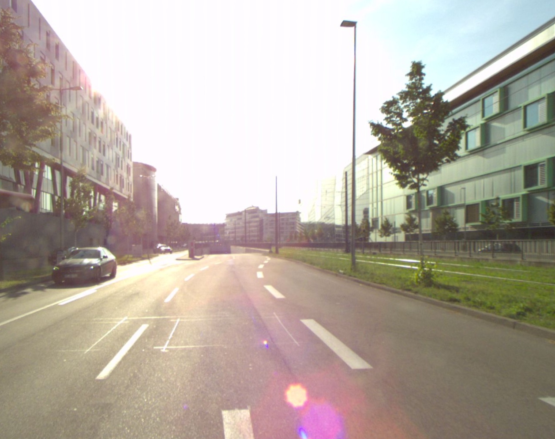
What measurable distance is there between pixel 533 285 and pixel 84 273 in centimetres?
1573

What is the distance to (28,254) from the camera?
128ft

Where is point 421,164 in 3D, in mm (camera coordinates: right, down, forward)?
(3631, -1399, 11263)

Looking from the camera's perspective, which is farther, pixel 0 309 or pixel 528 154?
pixel 528 154

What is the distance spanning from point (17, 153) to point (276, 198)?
114 feet

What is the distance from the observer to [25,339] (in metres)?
6.57

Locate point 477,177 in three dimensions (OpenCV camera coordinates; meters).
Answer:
(28.03, -5.72, 63.25)

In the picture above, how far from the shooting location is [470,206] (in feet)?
209

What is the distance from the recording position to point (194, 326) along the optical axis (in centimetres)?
771

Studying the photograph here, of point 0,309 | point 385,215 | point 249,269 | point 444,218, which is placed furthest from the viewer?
point 385,215

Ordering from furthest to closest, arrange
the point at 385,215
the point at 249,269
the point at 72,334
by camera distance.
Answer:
the point at 385,215 → the point at 249,269 → the point at 72,334

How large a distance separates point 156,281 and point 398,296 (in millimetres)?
10085

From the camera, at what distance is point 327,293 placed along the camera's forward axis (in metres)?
12.2

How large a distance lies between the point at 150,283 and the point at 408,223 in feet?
203

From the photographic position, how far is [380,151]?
1244 cm

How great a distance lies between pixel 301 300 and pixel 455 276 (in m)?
9.29

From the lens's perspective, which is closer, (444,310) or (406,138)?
(444,310)

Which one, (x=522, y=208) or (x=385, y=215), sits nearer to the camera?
(x=522, y=208)

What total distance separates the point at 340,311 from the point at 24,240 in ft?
131

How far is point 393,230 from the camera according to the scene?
76.0 m

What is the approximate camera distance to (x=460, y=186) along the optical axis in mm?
67469

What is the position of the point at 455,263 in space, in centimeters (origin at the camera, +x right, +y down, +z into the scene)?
(1056, 279, 2622)

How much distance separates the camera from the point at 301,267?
76.6 feet
